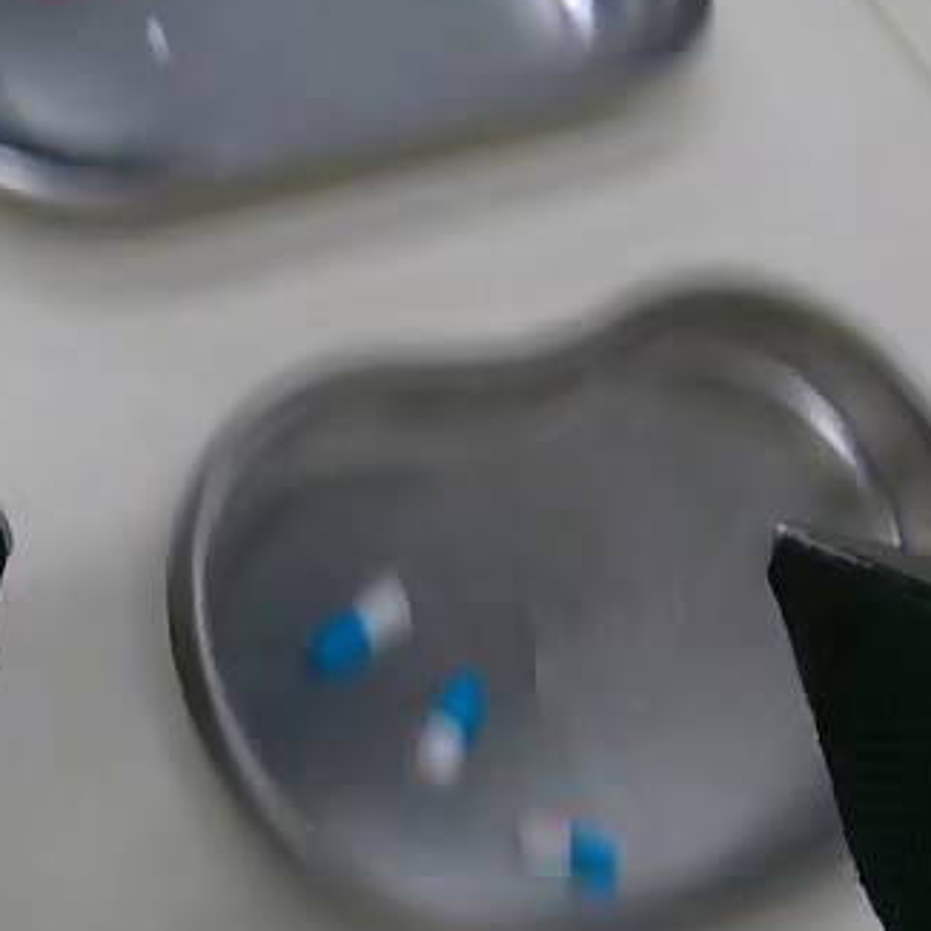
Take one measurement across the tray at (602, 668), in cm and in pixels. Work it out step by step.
Physical span ≈ 11.0 cm
Edge pixels: (530, 357), (662, 927)
Span in pixels = √((662 - 530)² + (927 - 357)²) = 585 px
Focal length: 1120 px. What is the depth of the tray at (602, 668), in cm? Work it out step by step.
Depth = focal length × physical span / span in pixels = 1120 × 11.0 / 585 = 21.1 cm
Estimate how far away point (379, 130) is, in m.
0.246
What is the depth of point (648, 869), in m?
0.205
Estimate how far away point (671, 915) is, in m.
0.188
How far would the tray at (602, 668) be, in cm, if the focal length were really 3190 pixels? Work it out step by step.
Depth = focal length × physical span / span in pixels = 3190 × 11.0 / 585 = 60.0 cm
